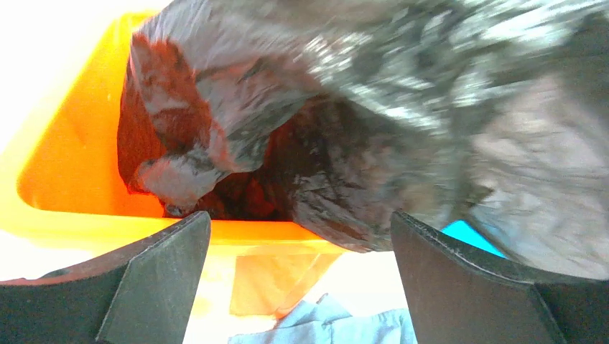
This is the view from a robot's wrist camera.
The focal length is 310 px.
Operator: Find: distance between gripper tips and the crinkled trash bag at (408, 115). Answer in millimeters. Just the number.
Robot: 66
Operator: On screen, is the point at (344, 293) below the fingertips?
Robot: yes
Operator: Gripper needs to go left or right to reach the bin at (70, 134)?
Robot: left
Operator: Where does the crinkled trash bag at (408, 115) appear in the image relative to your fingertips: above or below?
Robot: above
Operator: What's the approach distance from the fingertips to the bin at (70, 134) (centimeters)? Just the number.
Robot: 10.8
